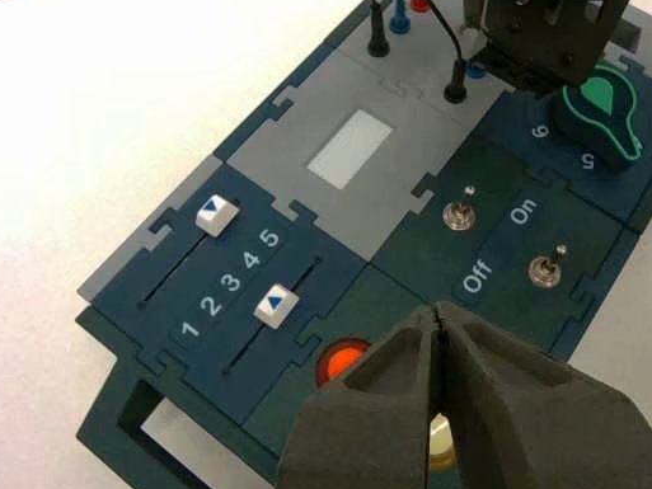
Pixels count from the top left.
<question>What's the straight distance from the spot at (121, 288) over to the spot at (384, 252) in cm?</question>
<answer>approximately 13.4 centimetres</answer>
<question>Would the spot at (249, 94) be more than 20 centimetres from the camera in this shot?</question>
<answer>yes</answer>
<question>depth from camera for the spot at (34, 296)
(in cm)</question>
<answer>approximately 38.9 centimetres</answer>
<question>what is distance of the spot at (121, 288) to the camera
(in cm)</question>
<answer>approximately 29.2 centimetres</answer>
